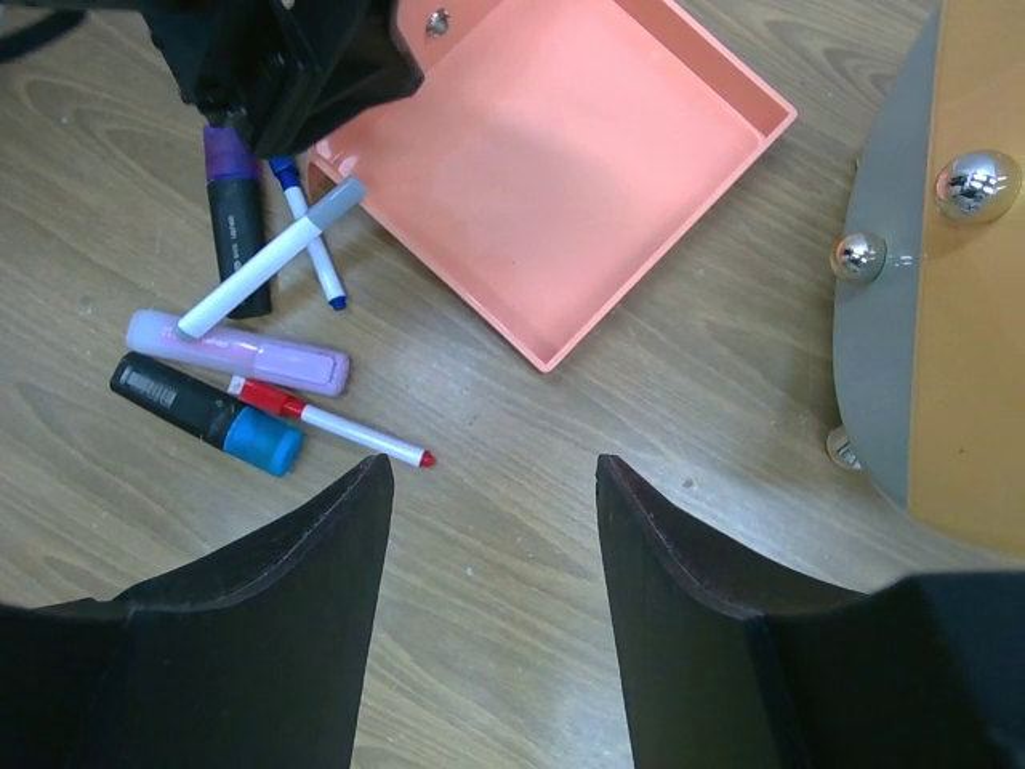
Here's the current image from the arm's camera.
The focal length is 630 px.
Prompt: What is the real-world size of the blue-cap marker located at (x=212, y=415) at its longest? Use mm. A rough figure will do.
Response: 106 millimetres

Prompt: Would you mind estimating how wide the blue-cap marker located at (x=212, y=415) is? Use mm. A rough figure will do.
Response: 25 millimetres

